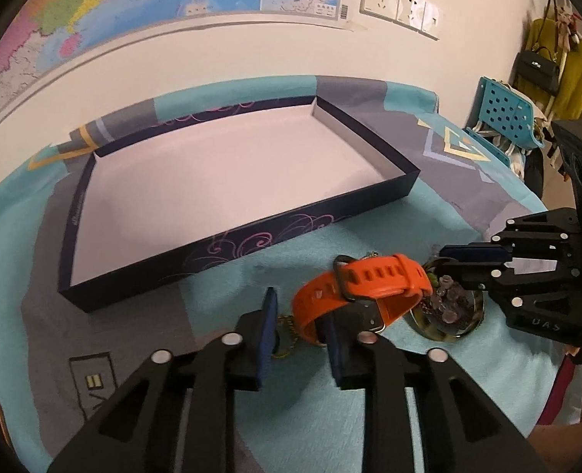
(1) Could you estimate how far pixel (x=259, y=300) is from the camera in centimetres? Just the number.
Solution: 13.8
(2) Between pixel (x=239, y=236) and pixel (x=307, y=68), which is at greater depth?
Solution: pixel (x=307, y=68)
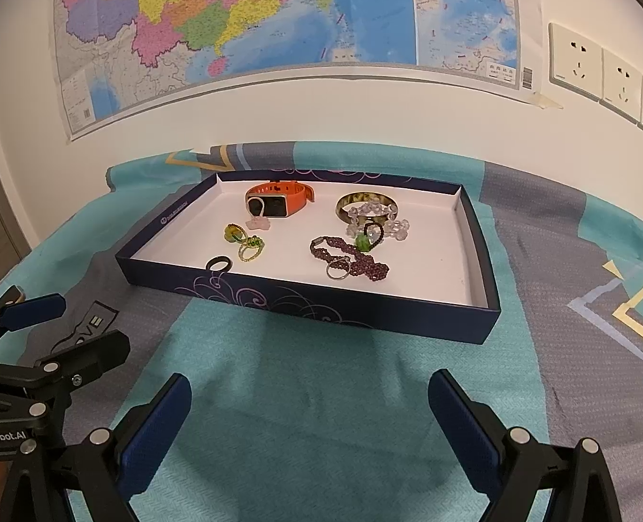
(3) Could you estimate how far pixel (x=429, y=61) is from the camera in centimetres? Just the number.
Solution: 28.1
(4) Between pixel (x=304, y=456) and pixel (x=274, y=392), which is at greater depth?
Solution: pixel (x=274, y=392)
